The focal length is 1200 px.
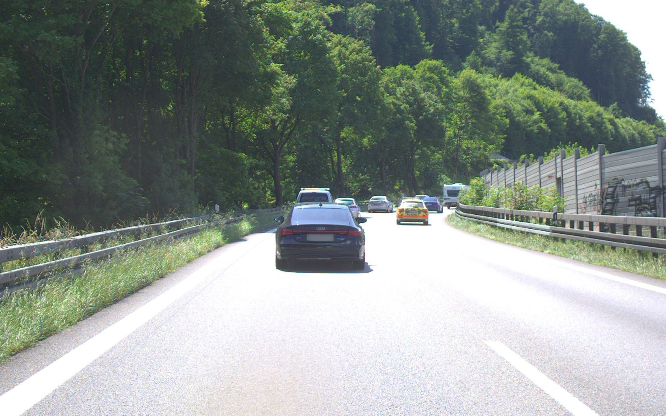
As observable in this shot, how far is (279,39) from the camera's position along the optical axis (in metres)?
59.4

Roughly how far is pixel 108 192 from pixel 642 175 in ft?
62.6

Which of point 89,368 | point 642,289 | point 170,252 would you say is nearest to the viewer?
point 89,368

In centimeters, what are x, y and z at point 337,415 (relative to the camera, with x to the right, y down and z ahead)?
(3, 144, 844)

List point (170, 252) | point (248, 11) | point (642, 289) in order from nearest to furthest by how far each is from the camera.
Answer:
point (642, 289) < point (170, 252) < point (248, 11)

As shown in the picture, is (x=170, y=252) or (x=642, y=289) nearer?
(x=642, y=289)

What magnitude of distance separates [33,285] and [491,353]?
482cm

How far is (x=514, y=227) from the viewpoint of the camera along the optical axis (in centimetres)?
5134

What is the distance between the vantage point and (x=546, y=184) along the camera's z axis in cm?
4718

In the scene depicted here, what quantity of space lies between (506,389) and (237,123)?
7013 cm

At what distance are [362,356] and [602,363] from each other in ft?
7.35

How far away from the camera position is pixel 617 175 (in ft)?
128

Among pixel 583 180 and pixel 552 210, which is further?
pixel 583 180

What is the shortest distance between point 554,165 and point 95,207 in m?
18.9

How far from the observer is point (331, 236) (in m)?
23.9

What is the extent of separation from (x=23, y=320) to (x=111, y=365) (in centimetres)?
174

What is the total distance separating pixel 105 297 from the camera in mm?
15820

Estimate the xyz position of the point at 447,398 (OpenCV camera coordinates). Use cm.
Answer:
(86, 143, 909)

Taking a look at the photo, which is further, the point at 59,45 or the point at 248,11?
the point at 248,11

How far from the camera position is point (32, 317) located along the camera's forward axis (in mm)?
12236

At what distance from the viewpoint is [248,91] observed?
72.1 metres

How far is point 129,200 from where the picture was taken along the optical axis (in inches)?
1830

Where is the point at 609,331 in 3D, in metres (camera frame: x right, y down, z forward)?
(3.24, 1.43, 14.12)
